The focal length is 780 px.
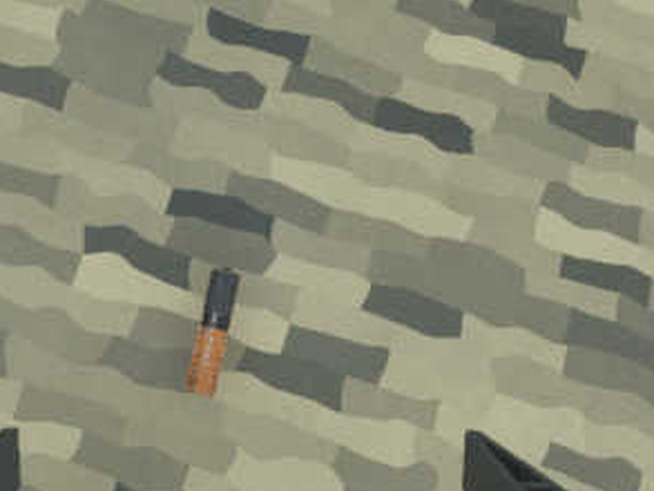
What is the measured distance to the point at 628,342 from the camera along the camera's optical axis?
31.8cm

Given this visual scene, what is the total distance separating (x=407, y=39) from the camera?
0.315m

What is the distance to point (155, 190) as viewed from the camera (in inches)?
11.22

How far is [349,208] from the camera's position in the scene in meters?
0.300

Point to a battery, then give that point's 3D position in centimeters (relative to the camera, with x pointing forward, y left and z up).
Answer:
[213, 331], at (27.3, 4.0, -3.0)

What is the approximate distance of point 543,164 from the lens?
0.321 m

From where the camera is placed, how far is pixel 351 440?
28.9 cm
